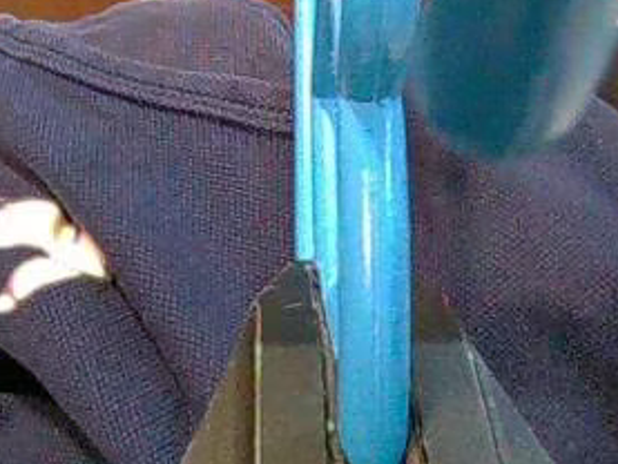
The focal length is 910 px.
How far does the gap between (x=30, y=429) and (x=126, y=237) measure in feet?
0.130

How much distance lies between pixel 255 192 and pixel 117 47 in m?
0.059

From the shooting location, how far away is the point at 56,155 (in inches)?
7.37

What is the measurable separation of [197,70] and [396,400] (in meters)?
0.131

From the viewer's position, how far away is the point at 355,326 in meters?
0.080

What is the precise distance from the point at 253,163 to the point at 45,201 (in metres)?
0.046

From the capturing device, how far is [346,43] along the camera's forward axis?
8.1 cm

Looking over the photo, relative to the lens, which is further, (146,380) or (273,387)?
(146,380)

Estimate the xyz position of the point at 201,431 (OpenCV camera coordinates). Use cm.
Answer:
(-1.0, 1.8, 8.1)

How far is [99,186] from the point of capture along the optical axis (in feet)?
0.593

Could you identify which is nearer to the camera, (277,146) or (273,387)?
(273,387)

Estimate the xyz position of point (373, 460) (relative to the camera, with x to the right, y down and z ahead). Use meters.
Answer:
(0.005, 0.019, 0.079)

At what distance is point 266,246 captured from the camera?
17.0 cm

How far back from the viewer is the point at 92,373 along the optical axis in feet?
0.529

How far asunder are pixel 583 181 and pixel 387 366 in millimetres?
125

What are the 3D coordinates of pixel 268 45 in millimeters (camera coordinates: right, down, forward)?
(-9, -41, 195)

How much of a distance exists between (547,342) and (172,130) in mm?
86

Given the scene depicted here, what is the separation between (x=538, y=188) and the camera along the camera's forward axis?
18.5 cm

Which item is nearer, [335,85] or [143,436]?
[335,85]

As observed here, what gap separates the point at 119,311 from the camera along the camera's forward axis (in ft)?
0.555

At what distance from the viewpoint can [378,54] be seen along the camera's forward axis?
0.081 metres
